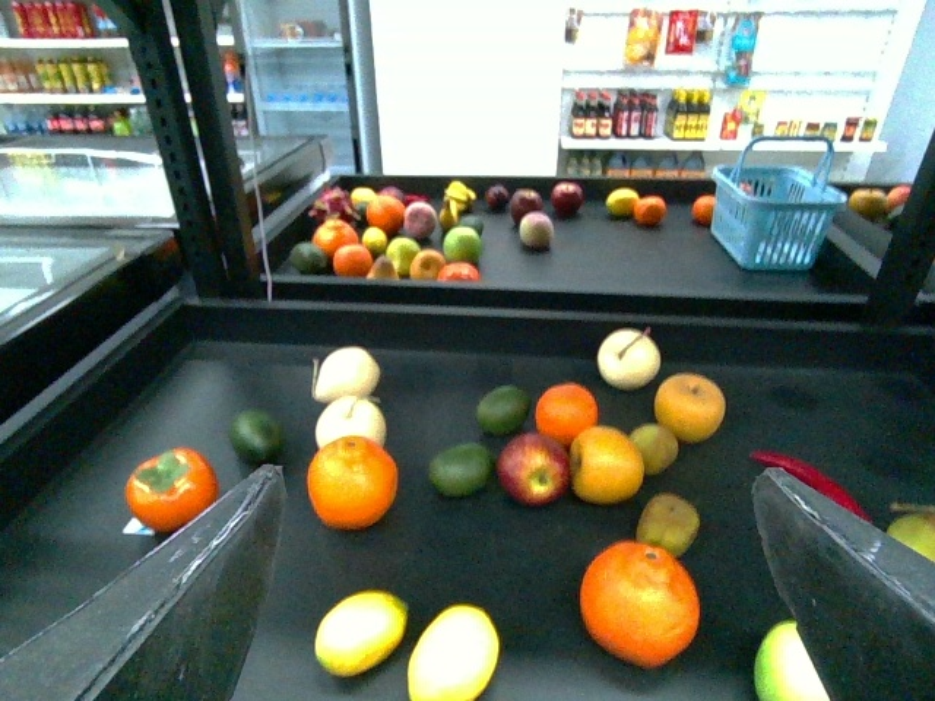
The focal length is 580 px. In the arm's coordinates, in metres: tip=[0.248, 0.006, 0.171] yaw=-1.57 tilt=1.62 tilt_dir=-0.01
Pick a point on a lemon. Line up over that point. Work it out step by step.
Lemon: at (453, 653)
Spot straight below the gripper: below the picture
Offset right in the picture ~ -0.030 m
Offset up in the picture ~ 0.222 m
Picture right, in the arm's axes = (cos(yaw), sin(yaw)) = (cos(-1.57), sin(-1.57)) = (0.001, -1.000)
Picture up, in the arm's axes = (-sin(yaw), cos(yaw)) = (1.000, 0.001)
Move = offset right * picture right + offset up * picture up = -0.030 * (0.001, -1.000) + 0.222 * (1.000, 0.001) = (0.222, 0.030) m
Target = tip + move = (0.248, 0.006) + (0.222, 0.030) = (0.470, 0.036) m
Length of the move = sqrt(0.222**2 + 0.030**2) = 0.224 m
Lined up before the move (within 0.02 m)? 0.224 >= 0.02, so no
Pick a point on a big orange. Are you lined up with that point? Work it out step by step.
Big orange: at (639, 602)
Spot straight below the gripper: below the picture
Offset right in the picture ~ 0.123 m
Offset up in the picture ~ 0.250 m
Picture right, in the arm's axes = (cos(yaw), sin(yaw)) = (cos(-1.57), sin(-1.57)) = (0.001, -1.000)
Picture up, in the arm's axes = (-sin(yaw), cos(yaw)) = (1.000, 0.001)
Move = offset right * picture right + offset up * picture up = 0.123 * (0.001, -1.000) + 0.250 * (1.000, 0.001) = (0.250, -0.123) m
Target = tip + move = (0.248, 0.006) + (0.250, -0.123) = (0.498, -0.117) m
Length of the move = sqrt(0.250**2 + (-0.123)**2) = 0.279 m
Lined up (within 0.02 m)? 0.279 >= 0.02, so no
